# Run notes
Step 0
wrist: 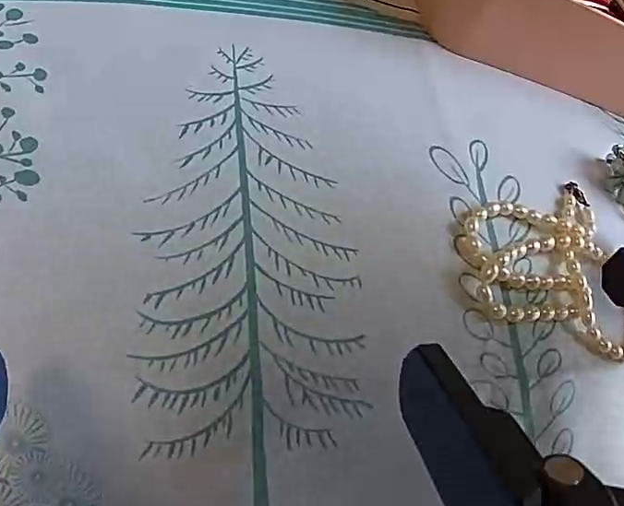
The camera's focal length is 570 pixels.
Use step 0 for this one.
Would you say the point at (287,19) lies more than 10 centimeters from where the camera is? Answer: Yes
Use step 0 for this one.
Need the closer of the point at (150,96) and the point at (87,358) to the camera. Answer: The point at (87,358)
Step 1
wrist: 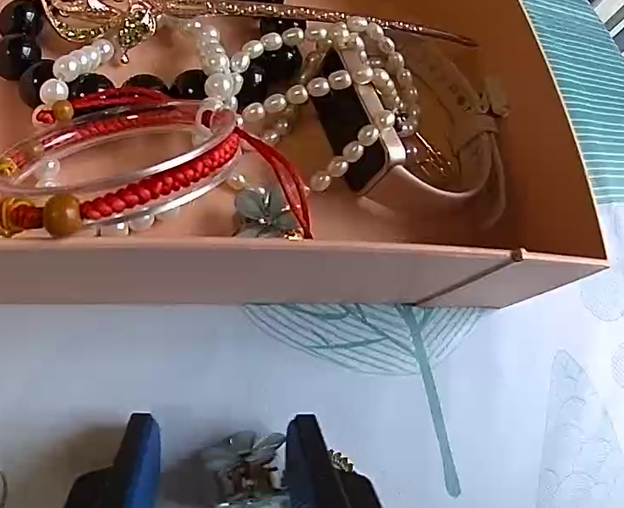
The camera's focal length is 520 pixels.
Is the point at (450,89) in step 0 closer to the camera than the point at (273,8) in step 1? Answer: No
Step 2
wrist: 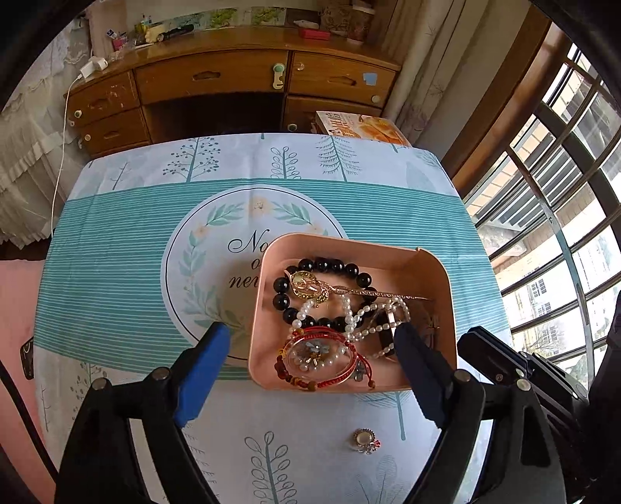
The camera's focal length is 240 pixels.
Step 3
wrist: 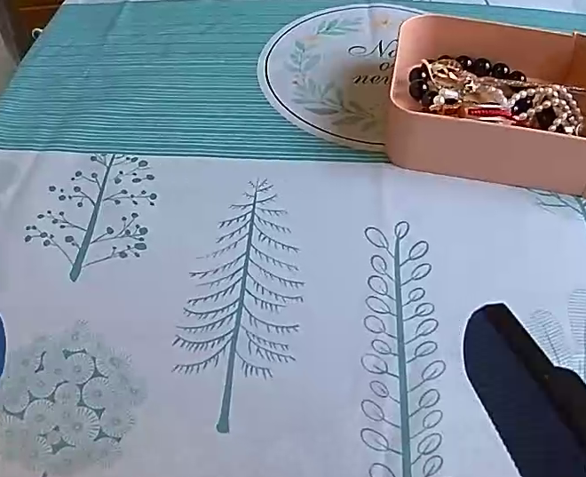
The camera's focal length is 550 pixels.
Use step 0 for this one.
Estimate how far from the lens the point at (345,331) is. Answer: 15.8 centimeters
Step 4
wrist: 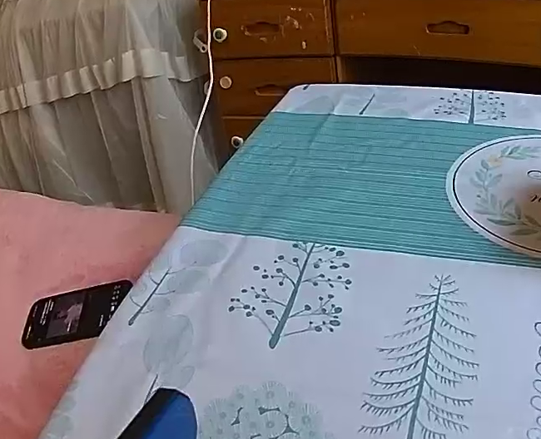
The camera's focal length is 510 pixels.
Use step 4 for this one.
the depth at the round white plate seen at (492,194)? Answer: 41.3 centimeters
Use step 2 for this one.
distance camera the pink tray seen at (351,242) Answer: 20.8 centimeters
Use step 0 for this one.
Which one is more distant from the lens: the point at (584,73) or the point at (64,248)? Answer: The point at (584,73)
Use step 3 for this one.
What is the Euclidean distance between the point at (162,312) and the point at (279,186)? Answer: 11.0 centimeters
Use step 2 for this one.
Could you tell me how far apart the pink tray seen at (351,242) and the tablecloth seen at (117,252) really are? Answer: 26.1 centimeters
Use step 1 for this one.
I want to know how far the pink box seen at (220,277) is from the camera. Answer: 11.3 centimeters
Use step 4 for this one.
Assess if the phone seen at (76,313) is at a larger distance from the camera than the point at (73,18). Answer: No
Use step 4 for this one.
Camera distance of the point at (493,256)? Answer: 35.2 centimeters
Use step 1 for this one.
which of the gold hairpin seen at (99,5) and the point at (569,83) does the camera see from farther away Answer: The point at (569,83)
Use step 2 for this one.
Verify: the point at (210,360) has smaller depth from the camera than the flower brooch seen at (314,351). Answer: Yes
